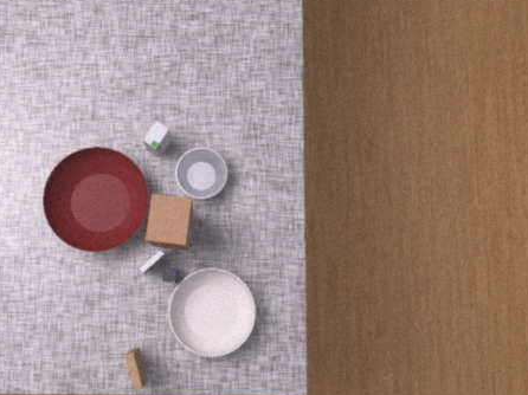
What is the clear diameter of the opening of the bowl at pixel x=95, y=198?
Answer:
approx. 16.6 cm
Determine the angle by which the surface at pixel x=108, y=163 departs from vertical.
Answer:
approx. 46°
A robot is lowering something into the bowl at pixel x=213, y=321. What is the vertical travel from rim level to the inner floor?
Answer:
approx. 3.8 cm
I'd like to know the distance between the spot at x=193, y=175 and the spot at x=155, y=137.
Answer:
approx. 10.2 cm
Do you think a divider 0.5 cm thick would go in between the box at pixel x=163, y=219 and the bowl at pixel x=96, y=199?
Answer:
yes
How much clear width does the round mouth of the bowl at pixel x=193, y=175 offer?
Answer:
approx. 7.9 cm
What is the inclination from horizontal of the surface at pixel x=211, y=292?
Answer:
approx. 0°
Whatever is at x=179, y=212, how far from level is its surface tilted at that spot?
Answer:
approx. 0°
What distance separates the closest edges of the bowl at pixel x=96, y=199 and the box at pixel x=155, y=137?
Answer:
approx. 3.2 cm
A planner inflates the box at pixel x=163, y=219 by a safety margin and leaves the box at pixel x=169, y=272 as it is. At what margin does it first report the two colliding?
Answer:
approx. 3.2 cm
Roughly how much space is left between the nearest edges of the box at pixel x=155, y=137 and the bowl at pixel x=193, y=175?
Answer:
approx. 3.4 cm
